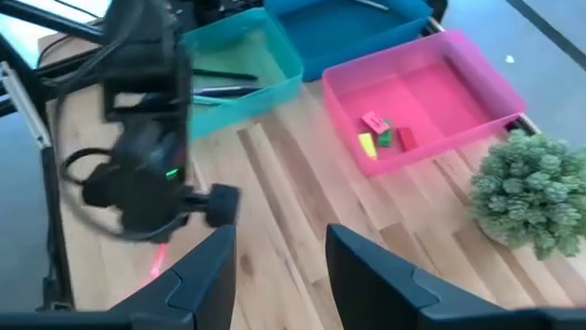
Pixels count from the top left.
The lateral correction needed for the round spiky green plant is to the right.
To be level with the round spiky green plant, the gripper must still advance 0.270 metres.
